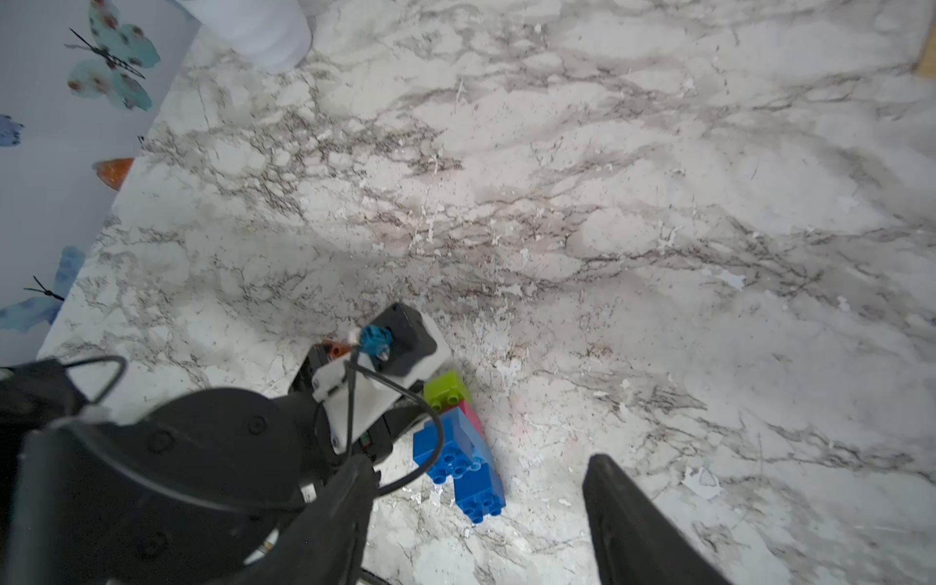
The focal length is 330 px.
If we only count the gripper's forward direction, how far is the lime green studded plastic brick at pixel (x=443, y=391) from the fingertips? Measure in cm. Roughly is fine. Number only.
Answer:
15
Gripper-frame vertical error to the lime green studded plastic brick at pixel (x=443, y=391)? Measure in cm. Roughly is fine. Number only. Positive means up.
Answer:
-11
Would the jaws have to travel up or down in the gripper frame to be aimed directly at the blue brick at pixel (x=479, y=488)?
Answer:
down
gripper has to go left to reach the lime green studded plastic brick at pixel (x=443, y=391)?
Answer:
yes
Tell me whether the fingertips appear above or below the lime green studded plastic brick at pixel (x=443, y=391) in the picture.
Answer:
below
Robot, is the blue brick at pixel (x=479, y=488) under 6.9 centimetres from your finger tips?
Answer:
no
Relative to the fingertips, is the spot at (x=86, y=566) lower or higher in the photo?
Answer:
lower
